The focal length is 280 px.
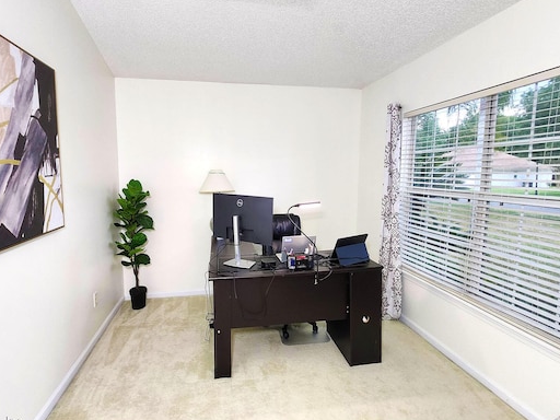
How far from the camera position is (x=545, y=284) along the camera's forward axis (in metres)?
1.90

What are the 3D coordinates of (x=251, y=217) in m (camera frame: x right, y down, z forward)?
(-0.24, 0.06, 2.18)

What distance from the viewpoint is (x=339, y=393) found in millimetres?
1992

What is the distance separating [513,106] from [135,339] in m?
3.51

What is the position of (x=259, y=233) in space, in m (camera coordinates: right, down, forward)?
(-0.17, 0.18, 2.17)

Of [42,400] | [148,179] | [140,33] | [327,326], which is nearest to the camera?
[42,400]

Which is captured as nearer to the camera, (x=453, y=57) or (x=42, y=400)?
(x=42, y=400)

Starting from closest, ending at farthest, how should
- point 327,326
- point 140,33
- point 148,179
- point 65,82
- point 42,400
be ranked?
point 42,400
point 65,82
point 140,33
point 327,326
point 148,179

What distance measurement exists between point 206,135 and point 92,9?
164cm

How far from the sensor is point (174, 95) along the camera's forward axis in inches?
128

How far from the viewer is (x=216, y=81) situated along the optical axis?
10.9 feet

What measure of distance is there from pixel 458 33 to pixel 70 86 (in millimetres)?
3010

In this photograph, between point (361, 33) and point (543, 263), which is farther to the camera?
point (361, 33)

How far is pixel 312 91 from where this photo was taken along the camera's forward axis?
368 cm

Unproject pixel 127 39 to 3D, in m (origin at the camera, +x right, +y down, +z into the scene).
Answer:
(-1.31, -1.45, 2.28)

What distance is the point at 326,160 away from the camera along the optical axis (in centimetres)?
384

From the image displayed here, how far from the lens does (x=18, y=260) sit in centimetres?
133

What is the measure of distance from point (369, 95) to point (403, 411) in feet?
10.7

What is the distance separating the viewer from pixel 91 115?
2.34m

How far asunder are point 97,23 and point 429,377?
12.1ft

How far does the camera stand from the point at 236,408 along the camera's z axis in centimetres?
179

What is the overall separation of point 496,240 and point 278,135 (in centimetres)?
244

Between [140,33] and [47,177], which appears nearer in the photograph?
[47,177]
